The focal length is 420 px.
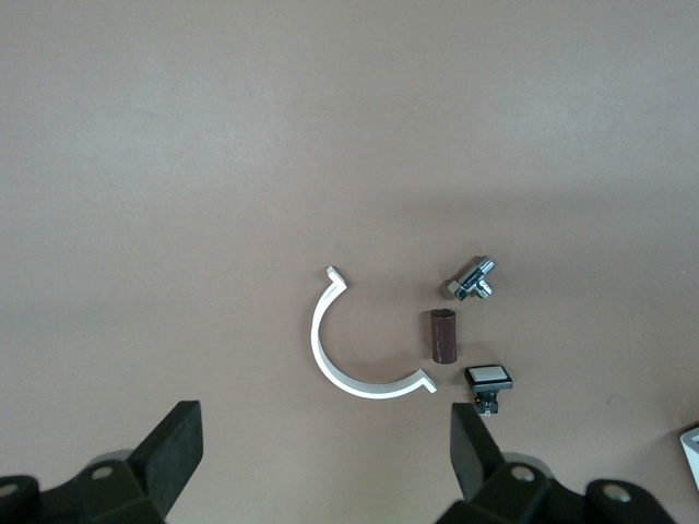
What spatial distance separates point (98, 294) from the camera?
1.640ft

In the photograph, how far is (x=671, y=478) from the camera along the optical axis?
1.933 feet

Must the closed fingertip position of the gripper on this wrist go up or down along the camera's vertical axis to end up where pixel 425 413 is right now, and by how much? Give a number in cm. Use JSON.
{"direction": "down", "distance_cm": 12.9}

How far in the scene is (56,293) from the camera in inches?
19.60

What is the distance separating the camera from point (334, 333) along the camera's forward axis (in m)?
0.522

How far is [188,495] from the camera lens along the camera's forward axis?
56.8cm

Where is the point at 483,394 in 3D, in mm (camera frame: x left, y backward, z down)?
(-162, -526, 160)

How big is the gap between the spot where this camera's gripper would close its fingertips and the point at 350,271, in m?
0.345

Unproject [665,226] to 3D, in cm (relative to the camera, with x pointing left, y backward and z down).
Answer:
(-37.7, -50.6, -4.8)

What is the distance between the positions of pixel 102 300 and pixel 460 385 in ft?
1.491

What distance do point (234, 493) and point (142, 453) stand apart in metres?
0.533

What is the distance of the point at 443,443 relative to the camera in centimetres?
56.3

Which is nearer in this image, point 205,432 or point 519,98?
point 519,98

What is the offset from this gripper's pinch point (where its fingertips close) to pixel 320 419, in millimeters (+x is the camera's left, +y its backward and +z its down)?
(32, -384, 137)

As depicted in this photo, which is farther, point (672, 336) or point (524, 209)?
point (672, 336)

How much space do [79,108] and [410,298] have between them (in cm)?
42.5

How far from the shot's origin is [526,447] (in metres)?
0.569

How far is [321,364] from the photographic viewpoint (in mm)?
504

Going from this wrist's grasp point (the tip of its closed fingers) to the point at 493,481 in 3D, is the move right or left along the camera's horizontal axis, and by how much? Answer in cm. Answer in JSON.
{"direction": "right", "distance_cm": 4.5}

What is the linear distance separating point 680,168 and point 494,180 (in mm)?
222

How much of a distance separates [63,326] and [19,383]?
9.9cm

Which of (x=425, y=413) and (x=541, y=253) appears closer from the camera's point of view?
(x=541, y=253)

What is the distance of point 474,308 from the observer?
20.49 inches

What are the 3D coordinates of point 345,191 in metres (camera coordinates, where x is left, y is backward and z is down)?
(0.008, -0.483, -0.085)

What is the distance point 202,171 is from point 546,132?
15.34 inches
